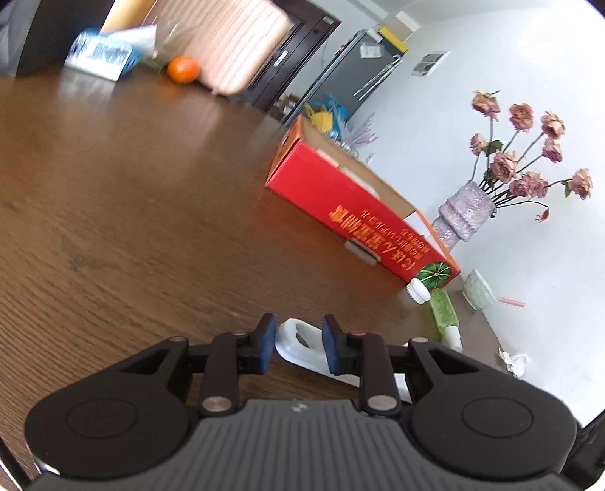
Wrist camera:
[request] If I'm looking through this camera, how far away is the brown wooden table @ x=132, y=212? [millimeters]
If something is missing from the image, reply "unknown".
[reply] I'd say 167 millimetres.
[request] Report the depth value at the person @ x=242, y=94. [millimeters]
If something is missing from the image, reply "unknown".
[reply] unknown
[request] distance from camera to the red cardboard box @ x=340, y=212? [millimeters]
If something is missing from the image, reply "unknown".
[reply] Around 344 millimetres.
